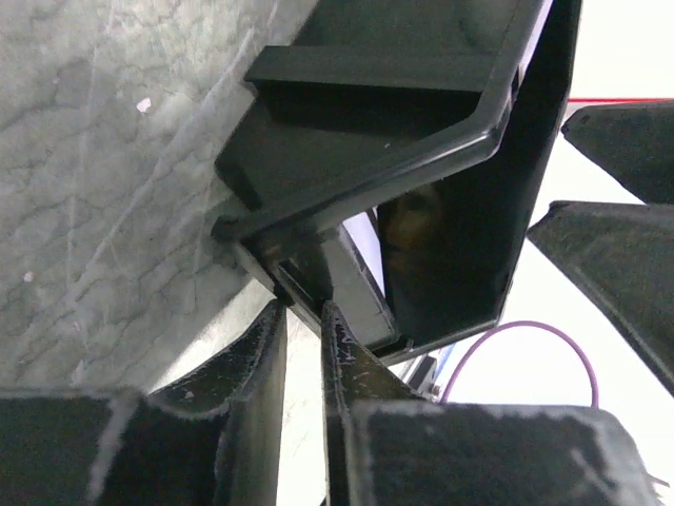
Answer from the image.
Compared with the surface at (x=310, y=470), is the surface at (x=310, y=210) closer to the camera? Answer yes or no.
yes
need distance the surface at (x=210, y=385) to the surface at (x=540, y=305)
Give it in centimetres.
Close to 55.4 cm.
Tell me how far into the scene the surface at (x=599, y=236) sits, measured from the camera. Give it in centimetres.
10.8 cm or so.
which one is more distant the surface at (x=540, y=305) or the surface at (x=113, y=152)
The surface at (x=540, y=305) is further.
